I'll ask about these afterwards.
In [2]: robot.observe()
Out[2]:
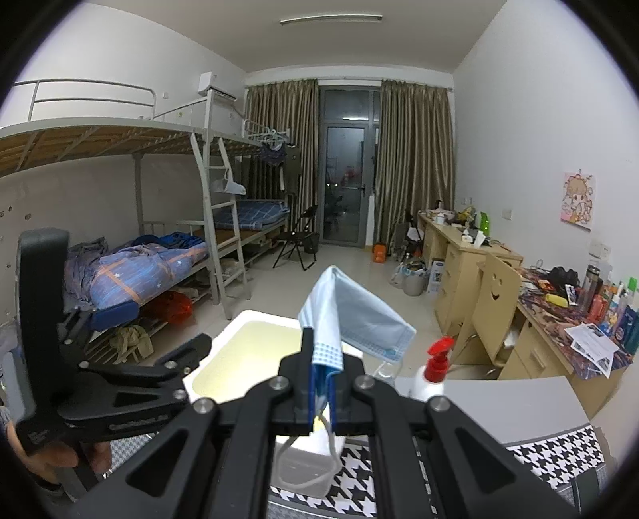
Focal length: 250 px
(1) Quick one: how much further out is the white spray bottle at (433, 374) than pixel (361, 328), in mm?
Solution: 66
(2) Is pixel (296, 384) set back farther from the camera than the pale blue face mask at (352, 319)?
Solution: No
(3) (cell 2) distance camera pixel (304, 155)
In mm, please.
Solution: 3455
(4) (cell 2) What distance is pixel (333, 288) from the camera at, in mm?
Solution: 132
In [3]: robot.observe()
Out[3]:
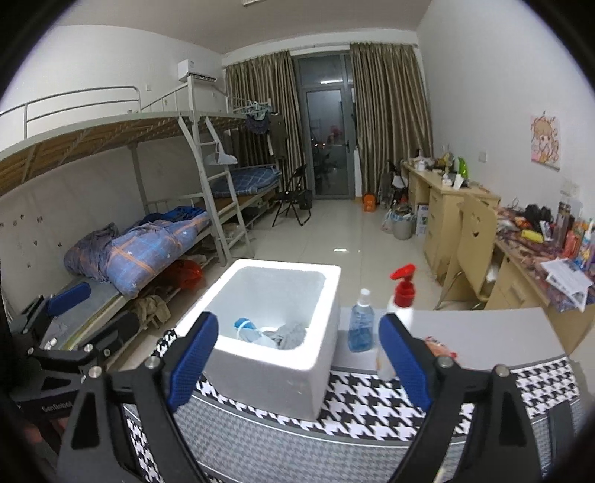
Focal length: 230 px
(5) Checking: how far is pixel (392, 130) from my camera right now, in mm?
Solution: 2972
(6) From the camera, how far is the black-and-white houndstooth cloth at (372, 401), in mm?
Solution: 281
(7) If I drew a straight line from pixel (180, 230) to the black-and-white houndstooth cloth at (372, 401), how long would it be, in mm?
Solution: 1679
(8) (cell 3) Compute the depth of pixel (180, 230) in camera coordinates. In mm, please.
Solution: 1567
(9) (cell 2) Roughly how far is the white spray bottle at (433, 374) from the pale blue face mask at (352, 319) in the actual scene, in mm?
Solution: 150
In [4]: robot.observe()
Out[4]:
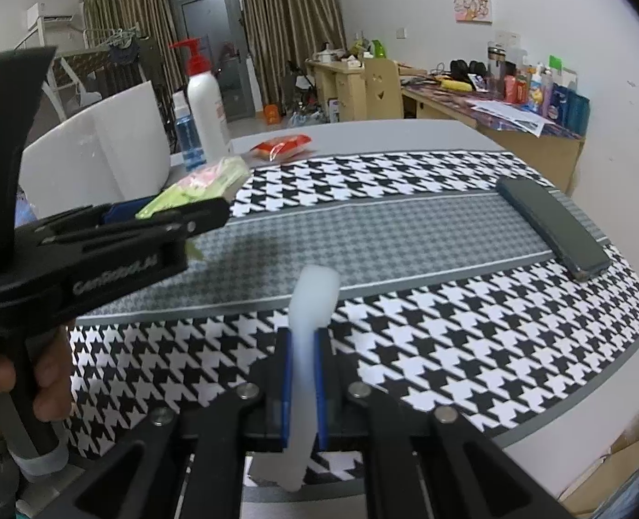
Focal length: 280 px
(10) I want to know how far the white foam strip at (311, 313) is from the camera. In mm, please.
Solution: 130
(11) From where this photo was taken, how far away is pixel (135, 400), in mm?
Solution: 140
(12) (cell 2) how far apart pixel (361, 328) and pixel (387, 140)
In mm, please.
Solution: 3691
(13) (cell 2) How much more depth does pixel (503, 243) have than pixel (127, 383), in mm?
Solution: 1630
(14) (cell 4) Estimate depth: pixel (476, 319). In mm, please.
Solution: 170
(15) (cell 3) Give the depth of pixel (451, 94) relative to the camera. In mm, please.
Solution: 1727
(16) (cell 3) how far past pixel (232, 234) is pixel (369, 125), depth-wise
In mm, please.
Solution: 758
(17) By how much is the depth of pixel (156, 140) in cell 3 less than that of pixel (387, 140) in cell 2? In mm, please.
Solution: 976
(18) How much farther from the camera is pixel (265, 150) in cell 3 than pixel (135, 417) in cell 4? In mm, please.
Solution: 3454
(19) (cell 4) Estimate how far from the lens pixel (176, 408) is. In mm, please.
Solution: 139
